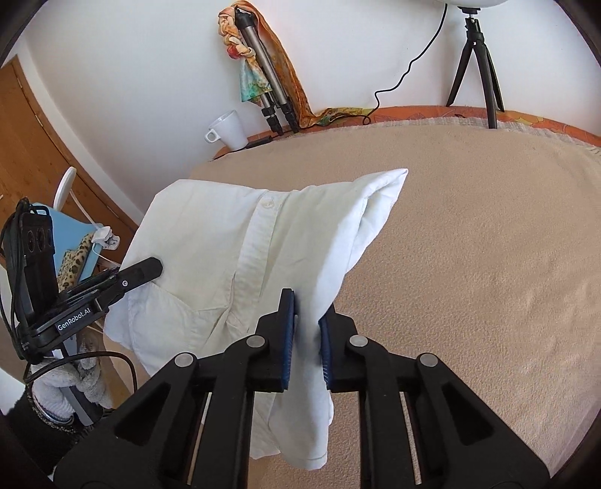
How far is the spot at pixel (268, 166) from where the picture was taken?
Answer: Around 16.3 in
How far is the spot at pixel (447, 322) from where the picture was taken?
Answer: Around 5.9 in
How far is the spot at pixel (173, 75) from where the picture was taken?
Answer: Around 18.2 in
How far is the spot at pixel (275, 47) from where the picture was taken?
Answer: Around 13.6 in
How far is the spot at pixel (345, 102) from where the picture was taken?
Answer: Around 17.3 in
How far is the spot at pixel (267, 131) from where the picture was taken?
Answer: Around 22.5 in
